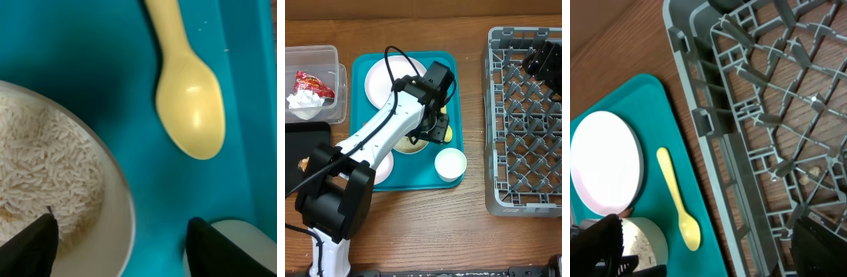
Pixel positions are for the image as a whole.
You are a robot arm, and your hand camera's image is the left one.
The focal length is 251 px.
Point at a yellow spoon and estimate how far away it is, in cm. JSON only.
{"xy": [188, 100], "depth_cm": 12.3}
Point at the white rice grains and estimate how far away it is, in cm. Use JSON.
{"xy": [8, 177], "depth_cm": 12.3}
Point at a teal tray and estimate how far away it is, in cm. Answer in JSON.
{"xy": [68, 46], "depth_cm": 12.0}
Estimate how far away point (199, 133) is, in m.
0.129
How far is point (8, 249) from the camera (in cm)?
6.5
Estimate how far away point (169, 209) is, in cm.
15.6
